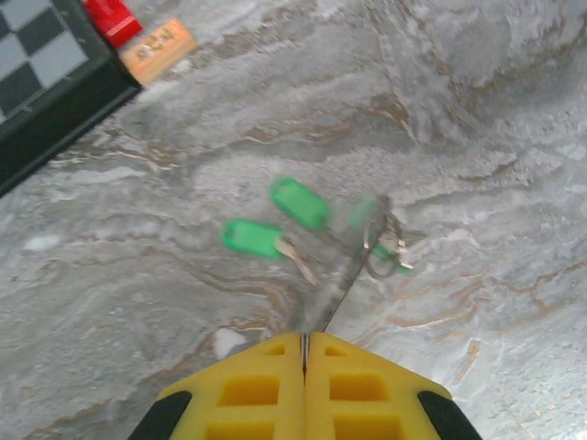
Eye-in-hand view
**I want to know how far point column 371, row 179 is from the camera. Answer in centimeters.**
Estimated at 25.0 centimeters.

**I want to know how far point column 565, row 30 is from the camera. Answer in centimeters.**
Estimated at 25.4 centimeters.

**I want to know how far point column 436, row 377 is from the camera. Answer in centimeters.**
Estimated at 20.7 centimeters.

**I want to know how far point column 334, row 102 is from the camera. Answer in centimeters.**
Estimated at 27.4 centimeters.

